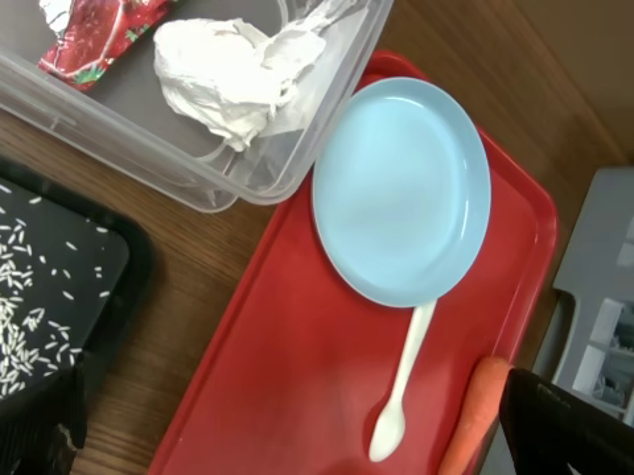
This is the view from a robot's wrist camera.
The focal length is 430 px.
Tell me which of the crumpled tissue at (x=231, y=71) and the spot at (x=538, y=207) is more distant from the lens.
spot at (x=538, y=207)
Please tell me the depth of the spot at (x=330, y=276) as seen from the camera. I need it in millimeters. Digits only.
342
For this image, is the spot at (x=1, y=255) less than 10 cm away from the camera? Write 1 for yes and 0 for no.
0
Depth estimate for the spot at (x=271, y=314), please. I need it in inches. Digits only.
12.5
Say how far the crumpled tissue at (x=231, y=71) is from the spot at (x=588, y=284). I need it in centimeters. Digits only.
42.4
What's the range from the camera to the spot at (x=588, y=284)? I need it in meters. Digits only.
0.460
